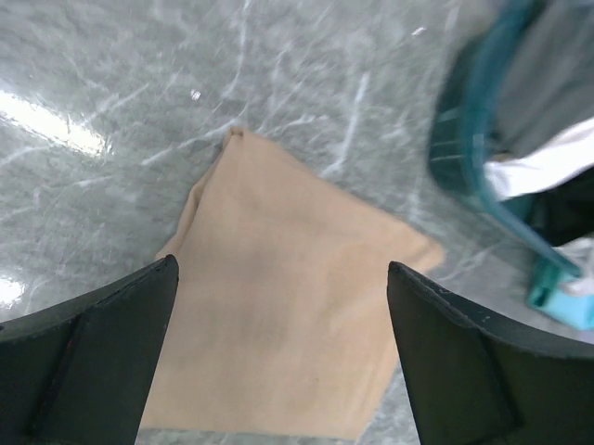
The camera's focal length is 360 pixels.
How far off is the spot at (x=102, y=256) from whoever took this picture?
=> 10 inches
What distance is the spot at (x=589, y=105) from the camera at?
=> 13 inches
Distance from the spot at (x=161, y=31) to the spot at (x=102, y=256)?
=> 7 inches
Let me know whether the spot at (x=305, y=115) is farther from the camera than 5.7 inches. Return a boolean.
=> true
